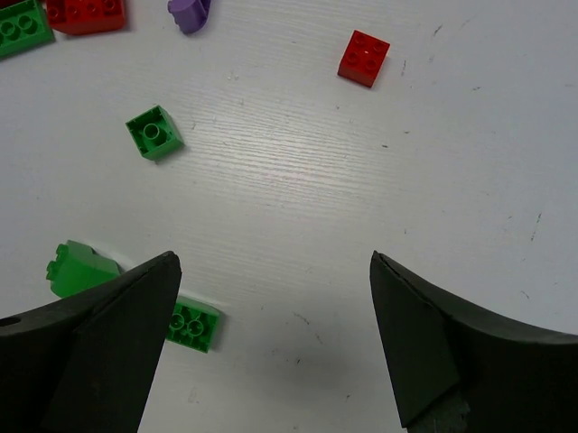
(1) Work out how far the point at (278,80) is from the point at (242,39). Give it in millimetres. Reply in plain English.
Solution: Roughly 49 millimetres in a straight line.
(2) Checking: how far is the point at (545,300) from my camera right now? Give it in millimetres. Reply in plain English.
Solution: Its depth is about 292 millimetres.
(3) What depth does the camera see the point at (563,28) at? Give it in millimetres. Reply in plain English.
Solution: I'd estimate 296 millimetres.
